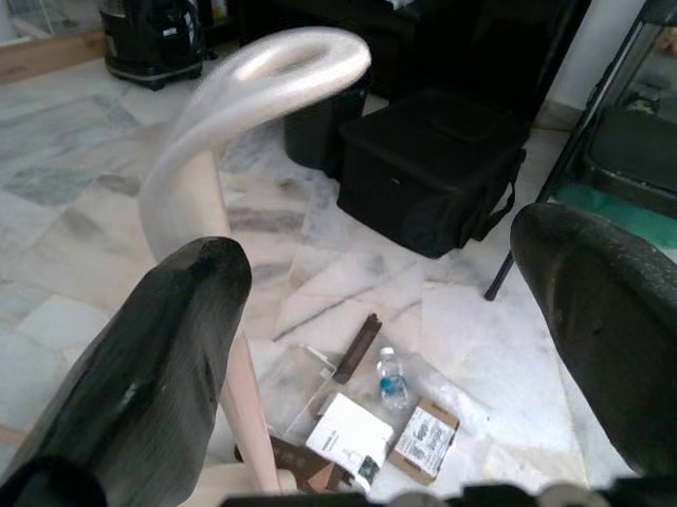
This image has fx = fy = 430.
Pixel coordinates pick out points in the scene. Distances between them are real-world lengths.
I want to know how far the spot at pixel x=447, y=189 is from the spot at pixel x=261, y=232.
48 centimetres
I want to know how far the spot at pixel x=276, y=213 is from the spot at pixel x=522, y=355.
69 centimetres
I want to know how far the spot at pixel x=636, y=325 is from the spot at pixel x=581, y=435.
92 centimetres
